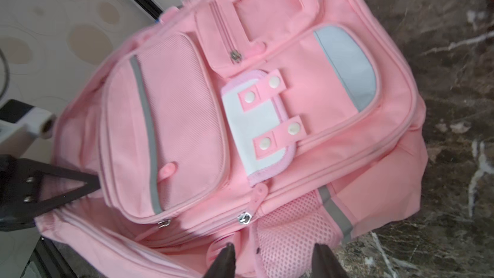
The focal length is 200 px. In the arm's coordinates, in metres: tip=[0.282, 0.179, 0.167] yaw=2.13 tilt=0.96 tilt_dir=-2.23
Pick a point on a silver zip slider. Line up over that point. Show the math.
Silver zip slider: at (244, 218)
Where the gripper would land: (337, 245)
Error right in the image ≈ -0.068 m
Error up in the image ≈ 0.023 m
Image right, in the arm's axes = (cos(yaw), sin(yaw)) = (cos(2.13), sin(2.13)) = (-0.531, 0.848)
Image up, in the arm's axes = (-sin(yaw), cos(yaw)) = (-0.848, -0.531)
Move = error right × image right + error up × image up = -0.068 × (-0.531, 0.848) + 0.023 × (-0.848, -0.531) = (0.017, -0.070) m
Goal = tip + move = (0.282, 0.179) + (0.017, -0.070) = (0.299, 0.109) m
Distance to move = √(0.017² + (-0.070)²) = 0.072 m
Lined up to begin with (within 0.02 m)? 0.072 ≥ 0.02, so no
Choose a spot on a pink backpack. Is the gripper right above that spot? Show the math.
Pink backpack: at (268, 103)
Where the gripper would land: (337, 245)
Error right in the image ≈ -0.038 m
Error up in the image ≈ 0.128 m
Image right, in the arm's axes = (cos(yaw), sin(yaw)) = (cos(2.13), sin(2.13)) = (-0.531, 0.848)
Image up, in the arm's axes = (-sin(yaw), cos(yaw)) = (-0.848, -0.531)
Move = error right × image right + error up × image up = -0.038 × (-0.531, 0.848) + 0.128 × (-0.848, -0.531) = (-0.088, -0.100) m
Goal = tip + move = (0.282, 0.179) + (-0.088, -0.100) = (0.194, 0.079) m
Distance to move = √((-0.088)² + (-0.100)²) = 0.133 m
Lined up (within 0.02 m)? 0.133 ≥ 0.02, so no
